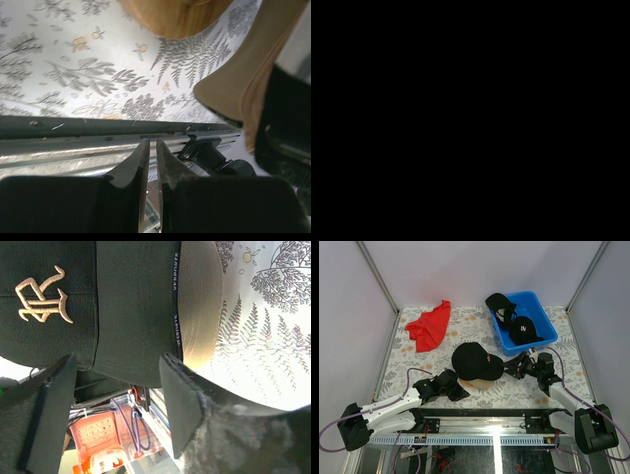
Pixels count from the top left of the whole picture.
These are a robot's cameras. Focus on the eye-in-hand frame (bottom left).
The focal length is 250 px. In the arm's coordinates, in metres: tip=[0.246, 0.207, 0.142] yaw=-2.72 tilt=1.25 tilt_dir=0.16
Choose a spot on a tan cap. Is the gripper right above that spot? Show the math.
Tan cap: pixel (202, 295)
Going straight down, the gripper lands at: (292, 314)
Gap right in the picture ~ -0.054 m
Gap up in the picture ~ -0.005 m (as if seen from straight overhead; perspective puts the point's pixel above the landing spot)
Picture right, in the arm's axes = (cos(yaw), sin(yaw)) = (cos(-2.72), sin(-2.72)) = (-0.912, -0.409)
Picture up, in the arm's axes = (-sin(yaw), cos(yaw)) = (0.409, -0.912)
Move = gap right * picture right + gap up * picture up = -0.054 * (-0.912, -0.409) + (-0.005) * (0.409, -0.912) = (0.047, 0.027) m
Target = tip + move = (0.246, 0.207) + (0.047, 0.027) = (0.293, 0.234) m
Length of the move = sqrt(0.047**2 + 0.027**2) = 0.054 m
Lined up (within 0.02 m)? 0.054 >= 0.02, so no
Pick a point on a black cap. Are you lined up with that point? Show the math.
Black cap: pixel (41, 289)
Going straight down, the gripper lands at: (292, 314)
Gap right in the picture ~ -0.084 m
Gap up in the picture ~ 0.009 m
Picture right, in the arm's axes = (cos(yaw), sin(yaw)) = (cos(-2.72), sin(-2.72)) = (-0.912, -0.409)
Picture up, in the arm's axes = (-sin(yaw), cos(yaw)) = (0.409, -0.912)
Move = gap right * picture right + gap up * picture up = -0.084 * (-0.912, -0.409) + 0.009 * (0.409, -0.912) = (0.080, 0.026) m
Target = tip + move = (0.246, 0.207) + (0.080, 0.026) = (0.326, 0.233) m
Length of the move = sqrt(0.080**2 + 0.026**2) = 0.084 m
Lined up (within 0.02 m)? 0.084 >= 0.02, so no
